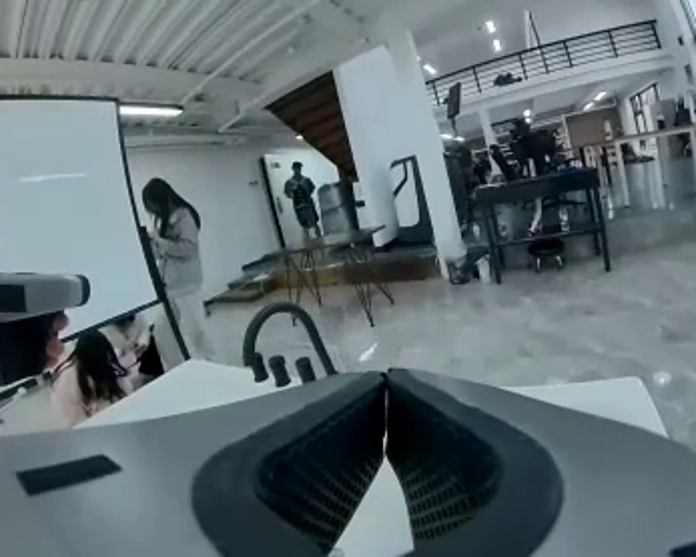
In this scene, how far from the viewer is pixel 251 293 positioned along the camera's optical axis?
14.379 ft

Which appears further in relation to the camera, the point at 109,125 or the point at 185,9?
the point at 185,9

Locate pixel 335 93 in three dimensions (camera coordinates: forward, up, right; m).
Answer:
(3.894, 2.673, -0.229)

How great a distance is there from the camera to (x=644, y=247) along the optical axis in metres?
2.058

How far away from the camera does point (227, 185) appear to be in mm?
4843

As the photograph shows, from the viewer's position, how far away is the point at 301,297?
388.4 centimetres

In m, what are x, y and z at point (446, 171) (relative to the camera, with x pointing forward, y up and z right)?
(2.811, 1.069, 0.986)

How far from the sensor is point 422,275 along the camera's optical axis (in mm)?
3321

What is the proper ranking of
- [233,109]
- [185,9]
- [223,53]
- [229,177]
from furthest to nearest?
1. [229,177]
2. [233,109]
3. [223,53]
4. [185,9]

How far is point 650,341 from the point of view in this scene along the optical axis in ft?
3.859

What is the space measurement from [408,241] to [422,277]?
0.582 meters

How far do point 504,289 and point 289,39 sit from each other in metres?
3.388

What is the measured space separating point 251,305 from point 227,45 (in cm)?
320.1

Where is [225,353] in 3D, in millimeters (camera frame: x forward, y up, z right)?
(2848, -728, -1154)

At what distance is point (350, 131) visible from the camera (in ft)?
11.076

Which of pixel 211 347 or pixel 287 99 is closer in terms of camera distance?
pixel 211 347

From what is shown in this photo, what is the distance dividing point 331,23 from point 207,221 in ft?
11.623

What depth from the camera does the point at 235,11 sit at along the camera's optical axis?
1.993 meters

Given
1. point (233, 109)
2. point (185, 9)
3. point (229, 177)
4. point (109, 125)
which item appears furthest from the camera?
point (229, 177)

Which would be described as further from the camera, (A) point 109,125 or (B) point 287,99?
(B) point 287,99

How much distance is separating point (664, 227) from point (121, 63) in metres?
5.477

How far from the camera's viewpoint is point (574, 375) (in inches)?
49.79

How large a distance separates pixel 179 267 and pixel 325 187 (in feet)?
10.630
